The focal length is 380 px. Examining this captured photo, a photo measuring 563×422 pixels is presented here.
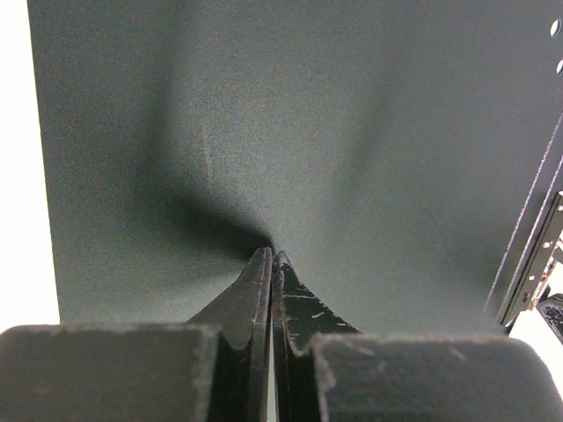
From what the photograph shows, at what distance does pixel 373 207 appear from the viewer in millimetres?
169

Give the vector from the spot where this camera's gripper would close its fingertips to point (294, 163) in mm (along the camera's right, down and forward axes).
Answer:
(9, -37, -7)

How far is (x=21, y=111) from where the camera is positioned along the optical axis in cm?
9.8

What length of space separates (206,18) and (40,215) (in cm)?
7.6

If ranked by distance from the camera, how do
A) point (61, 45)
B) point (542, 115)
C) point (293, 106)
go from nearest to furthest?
point (61, 45)
point (293, 106)
point (542, 115)

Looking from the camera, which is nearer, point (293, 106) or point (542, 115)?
point (293, 106)

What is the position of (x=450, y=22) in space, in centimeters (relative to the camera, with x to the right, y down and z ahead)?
(6.6, -7.3, 14.9)

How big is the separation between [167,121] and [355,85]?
2.75 inches

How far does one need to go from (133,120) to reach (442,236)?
0.159 meters

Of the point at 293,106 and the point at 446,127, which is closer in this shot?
the point at 293,106

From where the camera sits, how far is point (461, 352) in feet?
0.106

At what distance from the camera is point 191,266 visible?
140mm

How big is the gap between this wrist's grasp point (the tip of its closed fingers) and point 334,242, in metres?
0.033

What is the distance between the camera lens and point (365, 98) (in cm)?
14.5

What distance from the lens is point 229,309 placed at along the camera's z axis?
8.6 centimetres

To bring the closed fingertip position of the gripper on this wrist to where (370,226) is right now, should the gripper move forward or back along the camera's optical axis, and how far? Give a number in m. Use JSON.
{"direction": "forward", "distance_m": 0.024}

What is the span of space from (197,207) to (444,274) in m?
0.149

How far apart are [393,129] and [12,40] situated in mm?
131

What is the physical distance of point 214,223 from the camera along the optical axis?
0.449ft

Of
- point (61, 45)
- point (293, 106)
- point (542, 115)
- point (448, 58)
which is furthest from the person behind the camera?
point (542, 115)

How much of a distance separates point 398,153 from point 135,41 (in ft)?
0.361

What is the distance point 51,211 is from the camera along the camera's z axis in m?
0.111

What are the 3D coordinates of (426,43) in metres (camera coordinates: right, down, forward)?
(0.056, -0.065, 0.147)

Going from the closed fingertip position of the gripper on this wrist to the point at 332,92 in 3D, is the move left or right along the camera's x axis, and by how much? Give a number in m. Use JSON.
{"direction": "right", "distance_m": 0.023}

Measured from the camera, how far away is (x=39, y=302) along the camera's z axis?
12.0cm

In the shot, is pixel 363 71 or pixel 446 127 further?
pixel 446 127

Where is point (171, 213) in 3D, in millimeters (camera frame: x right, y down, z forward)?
(-37, 1, 128)
